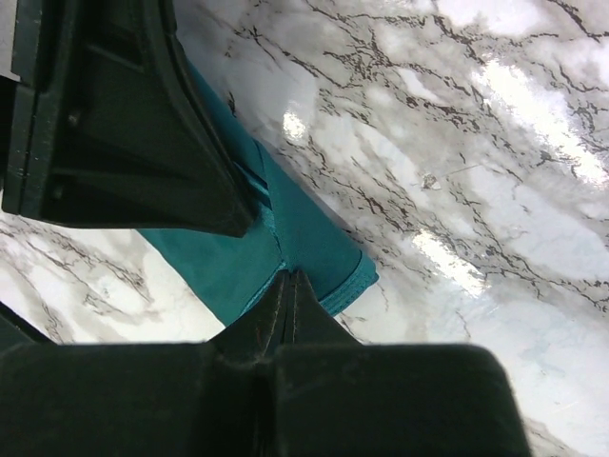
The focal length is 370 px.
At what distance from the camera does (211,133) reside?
0.441ft

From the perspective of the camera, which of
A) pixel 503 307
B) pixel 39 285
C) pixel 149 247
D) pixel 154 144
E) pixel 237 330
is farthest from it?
pixel 39 285

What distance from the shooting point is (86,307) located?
0.253 metres

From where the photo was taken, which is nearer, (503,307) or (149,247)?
(503,307)

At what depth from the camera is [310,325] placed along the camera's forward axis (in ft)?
0.296

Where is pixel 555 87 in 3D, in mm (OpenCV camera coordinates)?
(88, -51, 131)

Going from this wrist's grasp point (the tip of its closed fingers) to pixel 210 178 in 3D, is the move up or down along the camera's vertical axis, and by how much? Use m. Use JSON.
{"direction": "up", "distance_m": 0.039}

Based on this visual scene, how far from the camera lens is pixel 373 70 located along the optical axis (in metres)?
0.144

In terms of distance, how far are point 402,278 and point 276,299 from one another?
8.8 cm

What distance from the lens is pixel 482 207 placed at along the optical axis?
0.155m

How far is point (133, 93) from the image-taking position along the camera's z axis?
0.366 ft

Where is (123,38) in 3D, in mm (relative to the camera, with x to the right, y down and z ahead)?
(-50, -52, 100)

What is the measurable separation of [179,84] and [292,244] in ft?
0.228

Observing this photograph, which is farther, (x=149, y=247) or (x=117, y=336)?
(x=117, y=336)

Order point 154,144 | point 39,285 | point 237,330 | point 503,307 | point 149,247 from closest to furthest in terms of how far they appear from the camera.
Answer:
point 237,330 < point 154,144 < point 503,307 < point 149,247 < point 39,285

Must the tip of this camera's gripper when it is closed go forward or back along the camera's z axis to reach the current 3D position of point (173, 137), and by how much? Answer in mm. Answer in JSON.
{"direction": "back", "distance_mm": 24}

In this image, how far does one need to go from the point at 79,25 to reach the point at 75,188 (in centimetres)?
6.1

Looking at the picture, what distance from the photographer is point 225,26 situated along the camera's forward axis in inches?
5.95

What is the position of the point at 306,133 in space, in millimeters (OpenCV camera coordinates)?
(0, -42, 161)

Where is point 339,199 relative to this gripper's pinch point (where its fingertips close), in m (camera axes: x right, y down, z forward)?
(0.021, -0.034, 0.022)

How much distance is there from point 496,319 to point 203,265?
0.147m

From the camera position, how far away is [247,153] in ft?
0.533

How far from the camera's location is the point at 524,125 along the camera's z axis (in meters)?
0.138

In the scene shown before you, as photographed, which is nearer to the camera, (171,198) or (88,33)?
(88,33)

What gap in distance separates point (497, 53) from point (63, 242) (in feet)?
0.827

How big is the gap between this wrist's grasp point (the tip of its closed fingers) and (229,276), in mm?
55

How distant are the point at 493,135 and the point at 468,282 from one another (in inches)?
2.62
